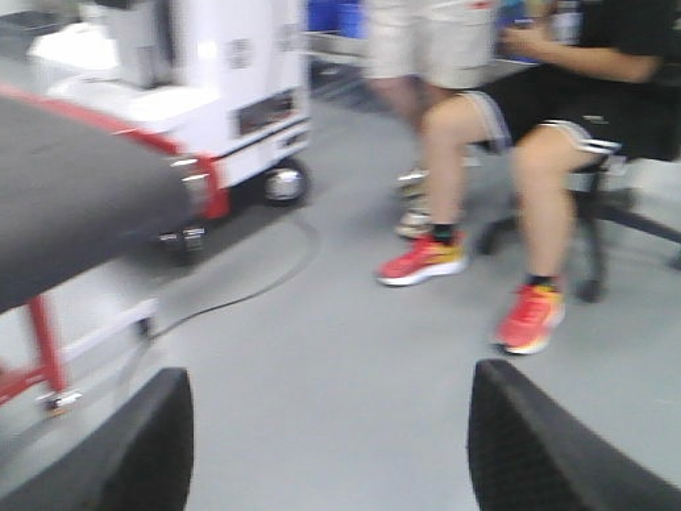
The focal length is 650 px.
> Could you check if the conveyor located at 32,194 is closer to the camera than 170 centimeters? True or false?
true
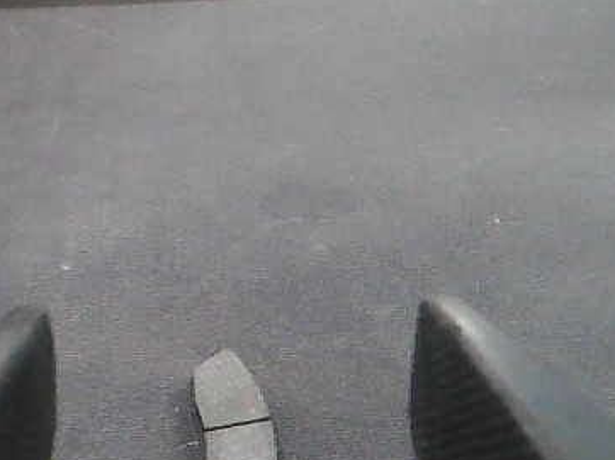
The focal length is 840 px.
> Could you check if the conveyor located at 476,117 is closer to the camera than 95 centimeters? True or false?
true
